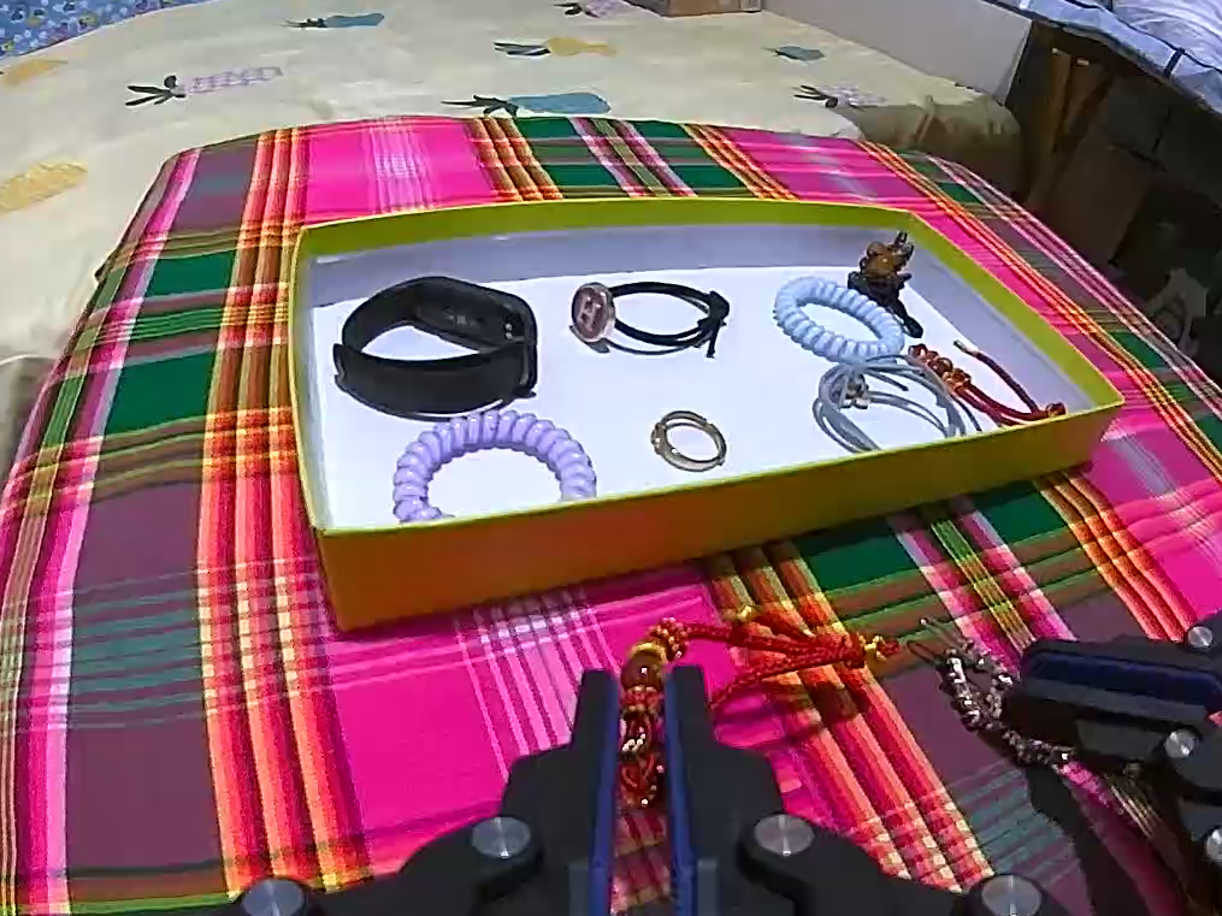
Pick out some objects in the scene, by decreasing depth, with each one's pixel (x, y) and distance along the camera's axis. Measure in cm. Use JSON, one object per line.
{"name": "light blue spiral hair tie", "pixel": [795, 295], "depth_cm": 29.2}
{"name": "black cord bracelet", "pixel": [595, 321], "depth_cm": 24.8}
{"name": "black smart wristband", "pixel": [499, 328], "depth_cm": 23.5}
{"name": "yellow shallow box", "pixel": [695, 456], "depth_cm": 22.2}
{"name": "purple spiral hair tie", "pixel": [511, 430], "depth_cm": 20.9}

